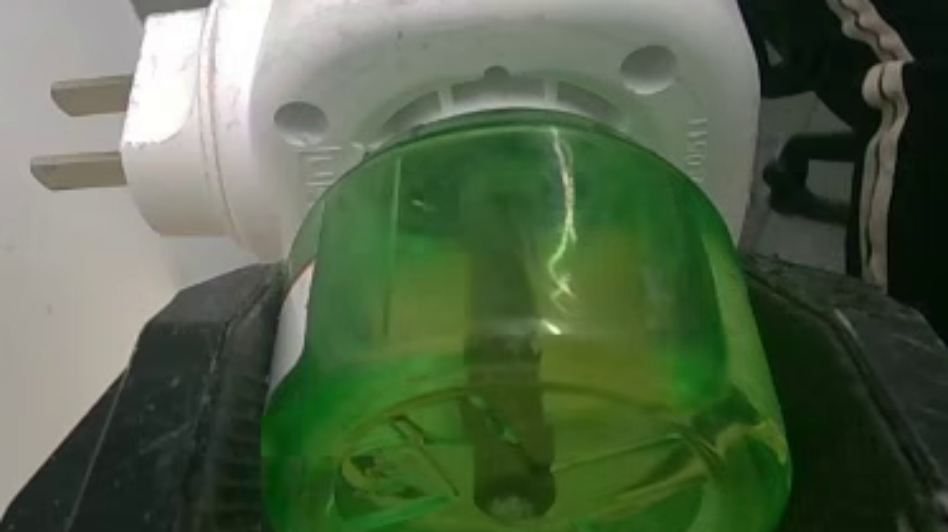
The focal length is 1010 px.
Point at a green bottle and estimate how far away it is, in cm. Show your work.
Location: (528, 429)
Opposite edges: (275, 369), (766, 369)
Size in the image = 766 - 275 = 491 px
Real size ≈ 3.8 cm
Distance = focal length × real size / size in the image = 1010 × 3.8 / 491 = 7.8 cm
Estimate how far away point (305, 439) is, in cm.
7.5
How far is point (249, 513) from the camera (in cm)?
7.4
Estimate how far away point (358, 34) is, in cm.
9.0
